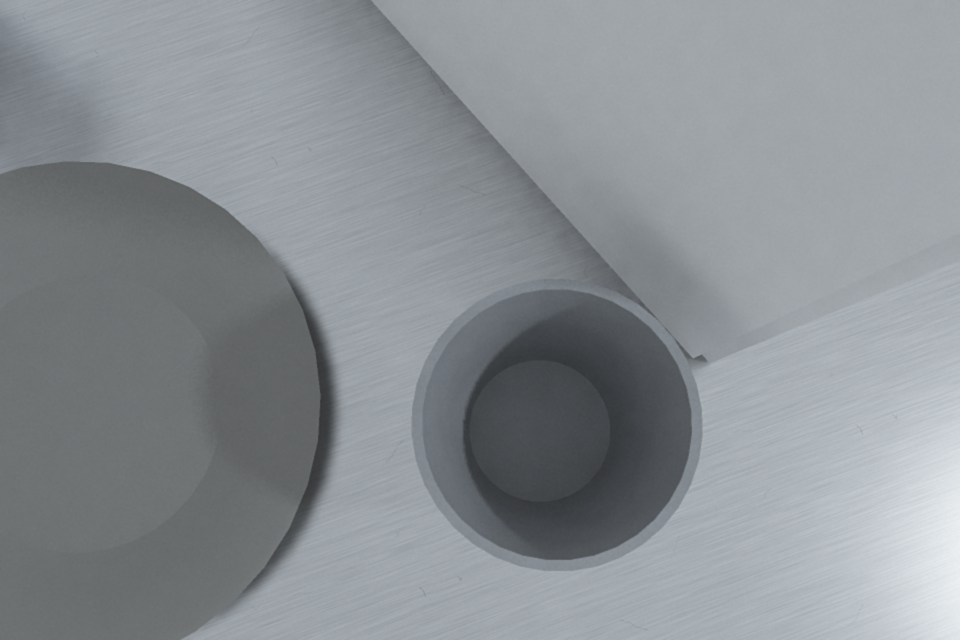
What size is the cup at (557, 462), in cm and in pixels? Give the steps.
Actual size ≈ 8.1 cm
Opposite edges: (557, 279), (557, 570)
Size in the image = 570 − 279 = 291 px
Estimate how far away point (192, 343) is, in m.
0.36
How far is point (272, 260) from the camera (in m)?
0.34
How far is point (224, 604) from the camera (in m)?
0.33
